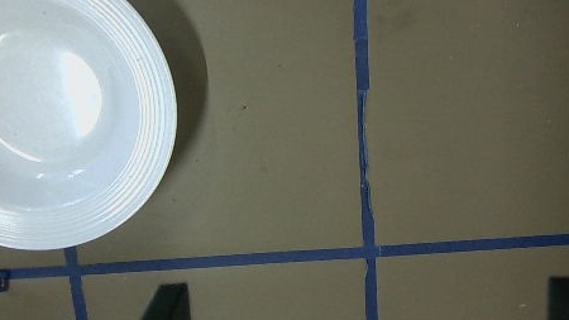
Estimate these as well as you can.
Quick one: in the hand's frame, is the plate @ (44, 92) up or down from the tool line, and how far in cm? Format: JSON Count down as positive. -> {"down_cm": -1.7}
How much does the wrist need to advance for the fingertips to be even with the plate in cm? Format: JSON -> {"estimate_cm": 29.0}
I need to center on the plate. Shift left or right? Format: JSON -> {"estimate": "left"}
